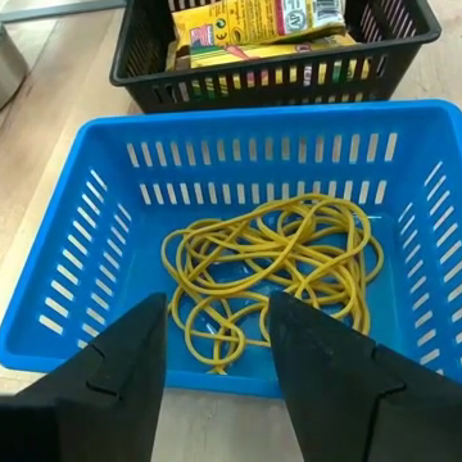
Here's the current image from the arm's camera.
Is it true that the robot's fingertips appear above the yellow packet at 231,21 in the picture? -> No.
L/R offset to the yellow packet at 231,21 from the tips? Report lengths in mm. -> Right: 17 mm.
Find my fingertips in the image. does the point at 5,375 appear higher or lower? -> Lower.
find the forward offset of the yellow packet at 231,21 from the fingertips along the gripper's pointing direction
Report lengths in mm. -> Approximately 162 mm.
